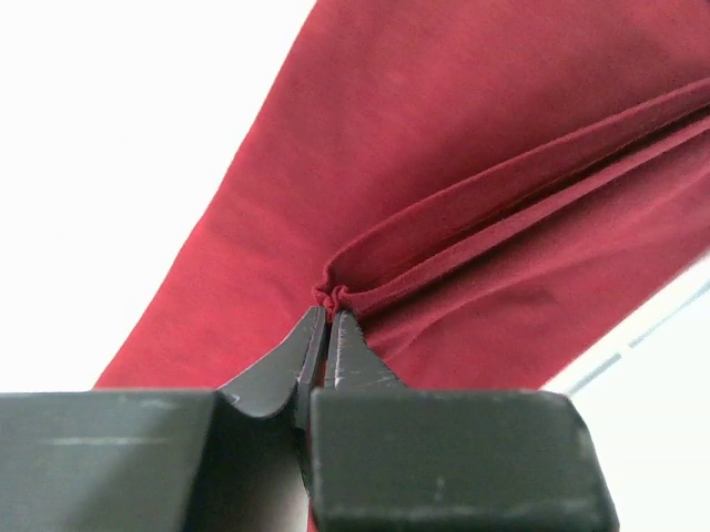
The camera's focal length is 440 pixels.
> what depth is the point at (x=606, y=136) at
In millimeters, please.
171
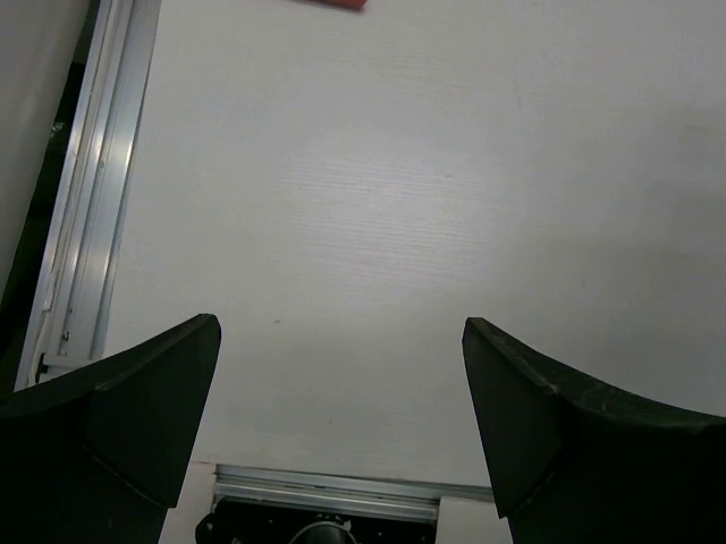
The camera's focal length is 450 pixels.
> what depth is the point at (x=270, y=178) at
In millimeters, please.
429
